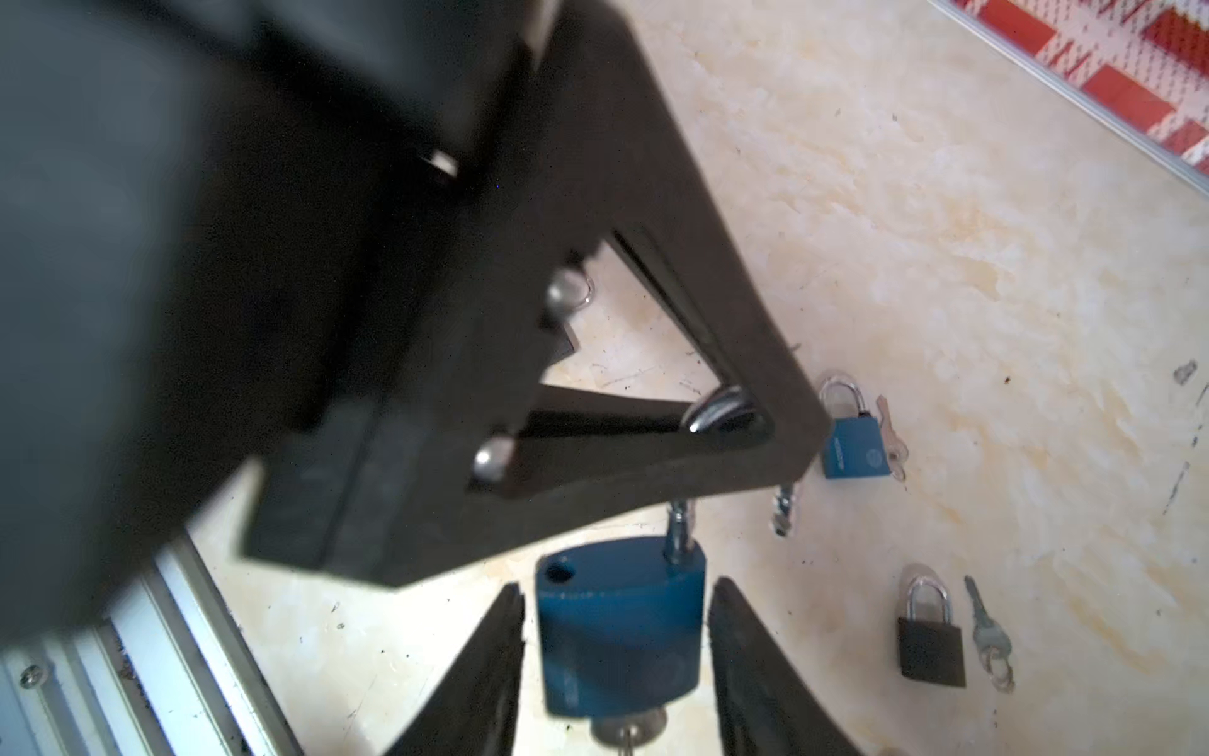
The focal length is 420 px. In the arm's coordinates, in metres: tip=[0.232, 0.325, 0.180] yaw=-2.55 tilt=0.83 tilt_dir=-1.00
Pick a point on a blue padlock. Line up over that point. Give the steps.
Blue padlock: at (619, 600)
Spot straight below the gripper: (607, 611)
Gap right in the image: about 0.002 m
Gap up in the image: about 0.003 m
Image right, in the arm's axes = (cos(yaw), sin(yaw)) = (cos(-2.55), sin(-2.55)) = (-0.830, -0.558)
Image up, in the arm's axes = (-sin(yaw), cos(yaw)) = (0.558, -0.830)
Move = gap right * image right + gap up * image up = 0.002 * (-0.830, -0.558) + 0.003 * (0.558, -0.830) = (0.000, -0.004) m
Target = tip + move = (0.232, 0.325) + (0.000, -0.004) = (0.232, 0.321) m
Length of the move = sqrt(0.000^2 + (-0.004)^2) = 0.004 m
Lined up already (within 0.02 m)? 0.004 < 0.02, so yes
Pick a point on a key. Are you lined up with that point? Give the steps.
Key: at (896, 450)
Spot straight below the gripper: (607, 611)
Gap right in the image: about 0.191 m
Gap up in the image: about 0.063 m
Image right, in the arm's axes = (cos(yaw), sin(yaw)) = (cos(-2.55), sin(-2.55)) = (-0.830, -0.558)
Image up, in the arm's axes = (-sin(yaw), cos(yaw)) = (0.558, -0.830)
Move = gap right * image right + gap up * image up = 0.191 * (-0.830, -0.558) + 0.063 * (0.558, -0.830) = (-0.123, -0.159) m
Target = tip + move = (0.232, 0.325) + (-0.123, -0.159) = (0.109, 0.166) m
Length of the move = sqrt((-0.123)^2 + (-0.159)^2) = 0.201 m
Lined up (within 0.02 m)? 0.201 >= 0.02, so no
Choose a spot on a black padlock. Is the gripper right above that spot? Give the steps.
Black padlock: at (929, 652)
Spot straight below the gripper: (607, 611)
Gap right in the image: about 0.180 m
Gap up in the image: about -0.042 m
Image right, in the arm's axes = (cos(yaw), sin(yaw)) = (cos(-2.55), sin(-2.55)) = (-0.830, -0.558)
Image up, in the arm's axes = (-sin(yaw), cos(yaw)) = (0.558, -0.830)
Move = gap right * image right + gap up * image up = 0.180 * (-0.830, -0.558) + (-0.042) * (0.558, -0.830) = (-0.173, -0.066) m
Target = tip + move = (0.232, 0.325) + (-0.173, -0.066) = (0.059, 0.259) m
Length of the move = sqrt((-0.173)^2 + (-0.066)^2) = 0.185 m
Lined up (within 0.02 m)? 0.185 >= 0.02, so no
